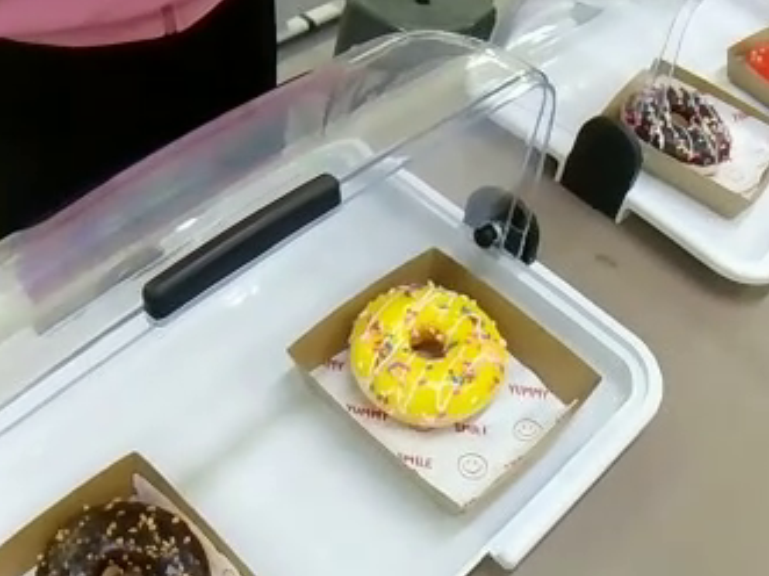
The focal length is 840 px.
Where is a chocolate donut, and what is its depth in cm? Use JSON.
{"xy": [124, 535], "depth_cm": 40.6}
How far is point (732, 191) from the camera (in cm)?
60.9
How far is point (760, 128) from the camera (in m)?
0.702
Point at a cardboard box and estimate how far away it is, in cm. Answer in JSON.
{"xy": [461, 463], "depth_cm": 48.9}
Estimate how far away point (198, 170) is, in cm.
35.1
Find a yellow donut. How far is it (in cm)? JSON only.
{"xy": [430, 358], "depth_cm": 50.5}
